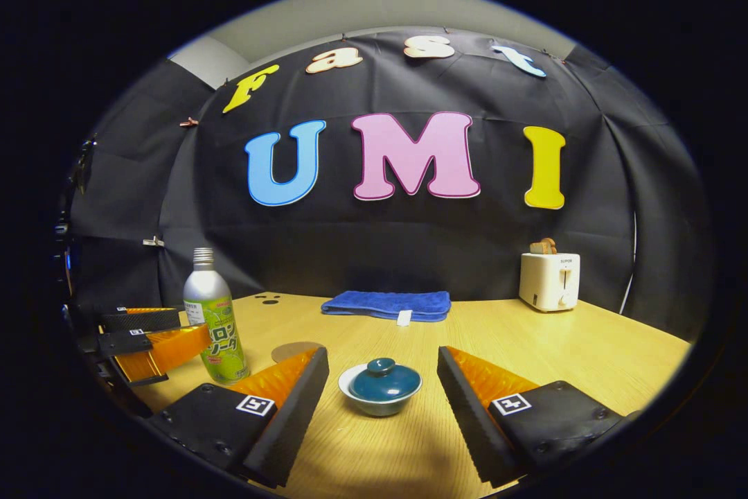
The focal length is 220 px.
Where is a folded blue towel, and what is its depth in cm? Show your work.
Pixel: (387, 304)
Endpoints: (321, 306), (451, 306)
Apparent size = 451 - 321 = 130 px
Real size: about 36.3 cm
Depth = focal length * real size / apparent size = 220 * 36.3 / 130 = 61.4 cm
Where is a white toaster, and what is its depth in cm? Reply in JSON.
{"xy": [549, 281], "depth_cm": 44.2}
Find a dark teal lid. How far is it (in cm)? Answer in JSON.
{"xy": [385, 380], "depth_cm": 17.7}
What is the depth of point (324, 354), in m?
0.136
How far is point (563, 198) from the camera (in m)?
0.519
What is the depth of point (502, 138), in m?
0.524
